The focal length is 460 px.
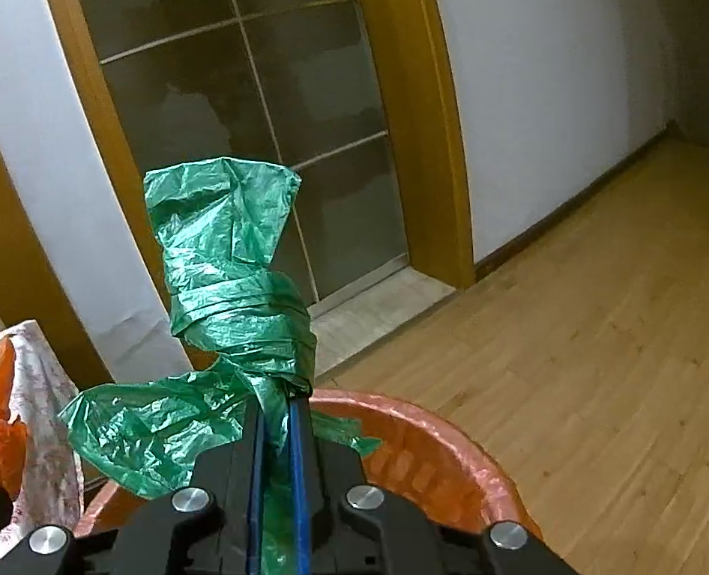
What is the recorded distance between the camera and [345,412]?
32.1 cm

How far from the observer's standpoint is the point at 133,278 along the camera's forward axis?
963 millimetres

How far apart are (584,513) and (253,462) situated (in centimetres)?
109.0

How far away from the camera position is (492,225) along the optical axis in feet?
5.585

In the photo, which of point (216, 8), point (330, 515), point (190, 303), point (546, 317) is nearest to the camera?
point (330, 515)

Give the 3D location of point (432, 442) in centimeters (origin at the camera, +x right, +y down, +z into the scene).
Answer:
(5.2, 9.7, 28.0)

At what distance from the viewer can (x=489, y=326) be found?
1515 millimetres

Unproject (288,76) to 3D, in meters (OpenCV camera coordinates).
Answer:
(-0.186, -0.659, 1.330)

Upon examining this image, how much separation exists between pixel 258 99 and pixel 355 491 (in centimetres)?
138.8

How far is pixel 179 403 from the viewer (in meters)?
0.117

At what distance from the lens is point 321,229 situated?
1.599 m

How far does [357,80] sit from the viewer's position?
1479 mm

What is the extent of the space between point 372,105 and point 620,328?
3.746 feet

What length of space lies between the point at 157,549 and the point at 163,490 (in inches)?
1.93

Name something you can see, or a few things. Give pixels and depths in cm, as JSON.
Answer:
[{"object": "twisted green plastic bag", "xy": [238, 286], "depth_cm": 12.4}, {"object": "wooden floor", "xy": [617, 346], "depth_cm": 131.4}]

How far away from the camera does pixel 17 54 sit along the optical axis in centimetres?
64.4

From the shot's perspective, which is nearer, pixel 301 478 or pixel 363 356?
pixel 301 478

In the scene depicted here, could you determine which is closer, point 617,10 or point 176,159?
point 176,159
